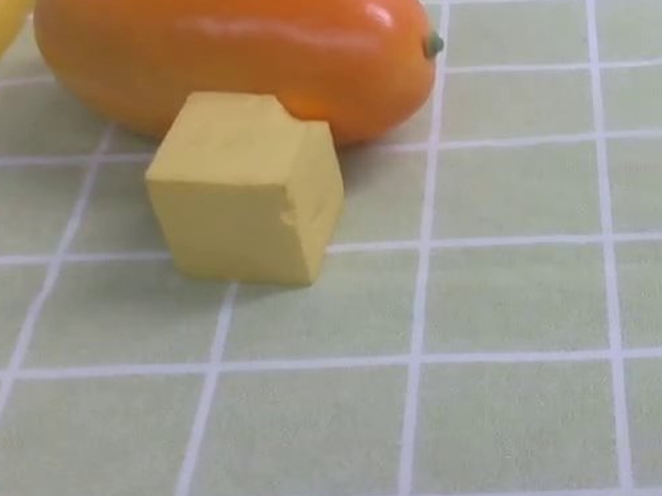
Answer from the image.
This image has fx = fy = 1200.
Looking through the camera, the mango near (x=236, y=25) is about 31 cm away.
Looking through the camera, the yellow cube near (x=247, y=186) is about 29 cm away.
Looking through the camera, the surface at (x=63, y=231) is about 35 cm away.
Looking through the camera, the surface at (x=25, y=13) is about 43 cm away.
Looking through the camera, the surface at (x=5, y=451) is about 29 cm away.
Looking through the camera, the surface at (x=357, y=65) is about 31 cm away.
